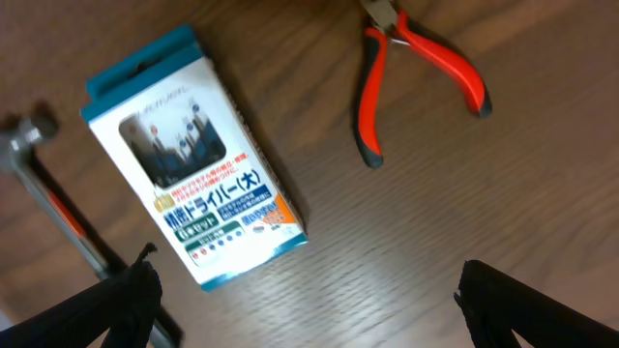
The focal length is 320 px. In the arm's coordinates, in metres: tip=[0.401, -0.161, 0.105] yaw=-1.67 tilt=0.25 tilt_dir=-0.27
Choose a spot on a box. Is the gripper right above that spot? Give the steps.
Box: at (164, 120)
Spot straight below the gripper: (299, 193)
Error right in the image: about -0.080 m
Error up in the image: about 0.047 m
Image right, in the arm's axes = (cos(yaw), sin(yaw)) = (cos(-1.67), sin(-1.67)) = (-0.099, -0.995)
Image up, in the arm's axes = (-sin(yaw), cos(yaw)) = (0.995, -0.099)
Move = error right * image right + error up * image up = -0.080 * (-0.099, -0.995) + 0.047 * (0.995, -0.099) = (0.055, 0.075) m
Goal = tip + move = (0.401, -0.161) + (0.055, 0.075) = (0.456, -0.086) m
Distance to move = sqrt(0.055^2 + 0.075^2) = 0.093 m
Lined up (within 0.02 m)? 0.093 >= 0.02, so no
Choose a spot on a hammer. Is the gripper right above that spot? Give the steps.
Hammer: at (35, 130)
Spot straight below the gripper: (299, 193)
Error right in the image: about -0.153 m
Error up in the image: about 0.041 m
Image right, in the arm's axes = (cos(yaw), sin(yaw)) = (cos(-1.67), sin(-1.67)) = (-0.099, -0.995)
Image up, in the arm's axes = (-sin(yaw), cos(yaw)) = (0.995, -0.099)
Move = error right * image right + error up * image up = -0.153 * (-0.099, -0.995) + 0.041 * (0.995, -0.099) = (0.056, 0.148) m
Goal = tip + move = (0.401, -0.161) + (0.056, 0.148) = (0.457, -0.013) m
Distance to move = sqrt(0.056^2 + 0.148^2) = 0.158 m
Lined up (within 0.02 m)? 0.158 >= 0.02, so no
